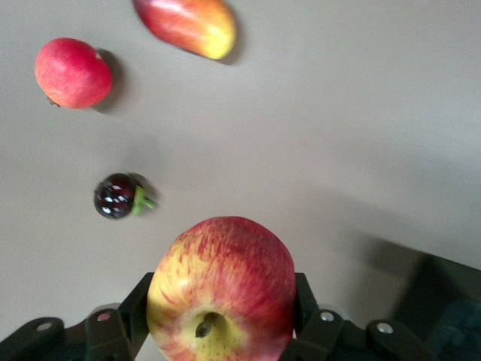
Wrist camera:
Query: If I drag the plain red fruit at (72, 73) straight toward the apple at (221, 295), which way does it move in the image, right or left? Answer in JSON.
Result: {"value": "right"}
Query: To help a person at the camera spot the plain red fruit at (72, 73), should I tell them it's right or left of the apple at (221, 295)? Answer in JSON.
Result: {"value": "left"}
